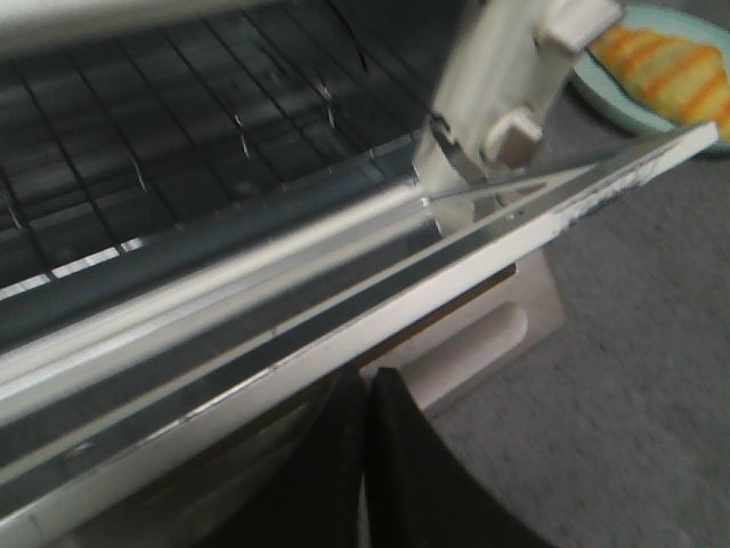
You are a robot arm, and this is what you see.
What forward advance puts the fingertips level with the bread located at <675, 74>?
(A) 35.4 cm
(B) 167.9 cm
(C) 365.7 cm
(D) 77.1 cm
(A)

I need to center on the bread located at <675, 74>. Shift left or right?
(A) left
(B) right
(B)

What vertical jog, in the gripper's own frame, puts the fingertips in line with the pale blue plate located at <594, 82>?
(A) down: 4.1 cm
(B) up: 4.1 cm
(B)

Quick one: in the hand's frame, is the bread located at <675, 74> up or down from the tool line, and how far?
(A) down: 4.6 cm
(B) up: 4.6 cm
(B)

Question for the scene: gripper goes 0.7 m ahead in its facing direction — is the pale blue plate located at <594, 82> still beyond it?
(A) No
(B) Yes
(A)

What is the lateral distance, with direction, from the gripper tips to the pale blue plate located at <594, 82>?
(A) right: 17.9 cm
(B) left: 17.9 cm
(A)

